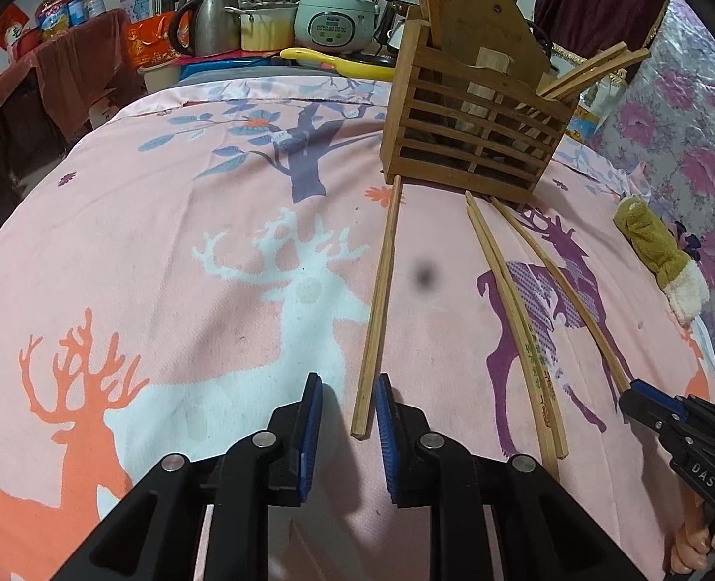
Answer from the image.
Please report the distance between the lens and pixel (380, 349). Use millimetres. Pixel (380, 349) sits about 142 millimetres away.
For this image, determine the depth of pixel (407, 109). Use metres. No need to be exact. It's roughly 0.19 metres from the lens.
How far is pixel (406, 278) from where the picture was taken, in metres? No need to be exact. 0.17 metres from the camera.
